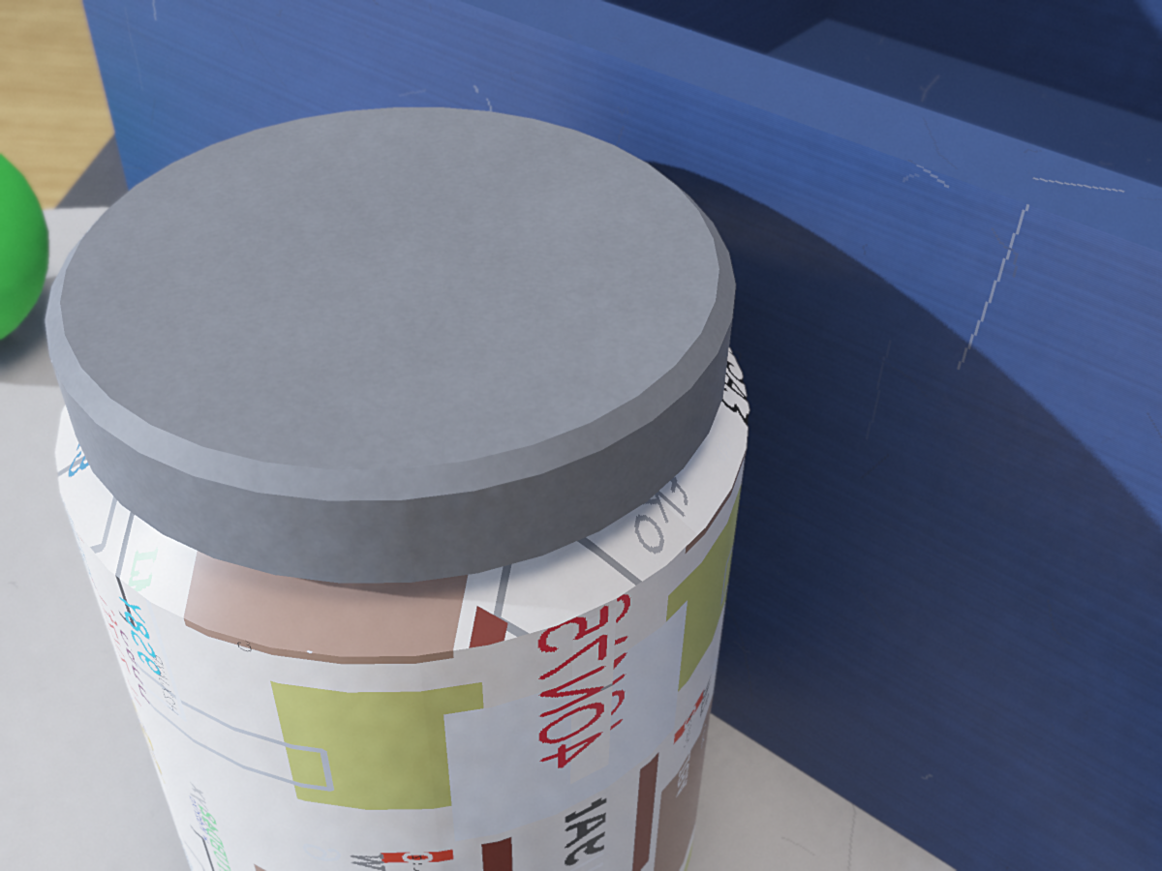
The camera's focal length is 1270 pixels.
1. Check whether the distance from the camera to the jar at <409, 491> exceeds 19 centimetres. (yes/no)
no
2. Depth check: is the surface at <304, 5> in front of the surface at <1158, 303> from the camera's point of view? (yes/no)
no
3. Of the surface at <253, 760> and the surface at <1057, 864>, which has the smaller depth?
the surface at <253, 760>
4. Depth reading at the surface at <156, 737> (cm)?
roughly 15.6 centimetres
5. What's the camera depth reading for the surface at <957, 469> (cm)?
roughly 16.8 centimetres
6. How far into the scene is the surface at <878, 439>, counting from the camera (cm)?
roughly 17.4 centimetres
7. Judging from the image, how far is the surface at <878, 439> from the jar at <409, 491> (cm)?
roughly 8.2 centimetres
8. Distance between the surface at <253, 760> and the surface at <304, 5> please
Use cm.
roughly 12.5 centimetres
